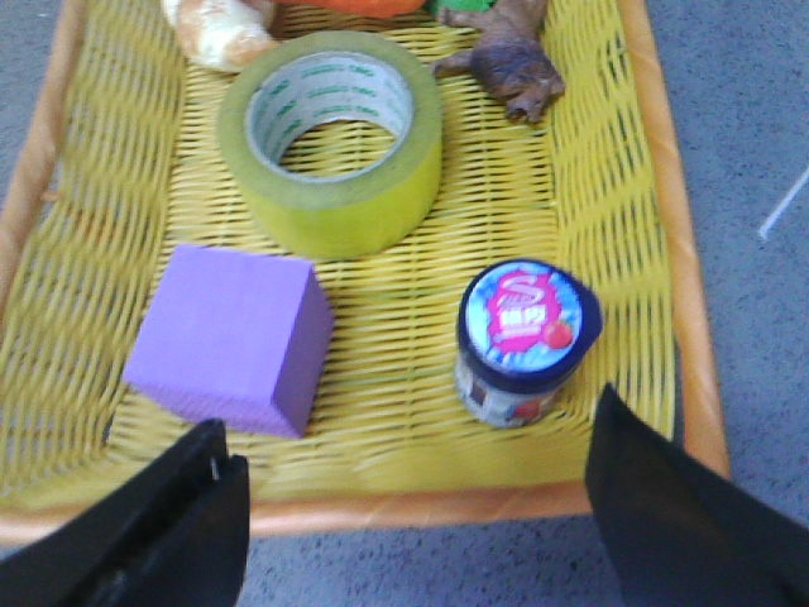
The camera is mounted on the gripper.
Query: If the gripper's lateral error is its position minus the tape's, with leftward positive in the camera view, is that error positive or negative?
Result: Negative.
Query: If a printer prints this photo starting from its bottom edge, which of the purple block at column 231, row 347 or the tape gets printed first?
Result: The purple block.
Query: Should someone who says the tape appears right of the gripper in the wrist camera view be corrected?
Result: Yes.
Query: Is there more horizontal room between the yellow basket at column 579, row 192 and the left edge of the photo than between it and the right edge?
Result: Yes.
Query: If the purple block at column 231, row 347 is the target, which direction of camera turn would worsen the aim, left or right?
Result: Right.
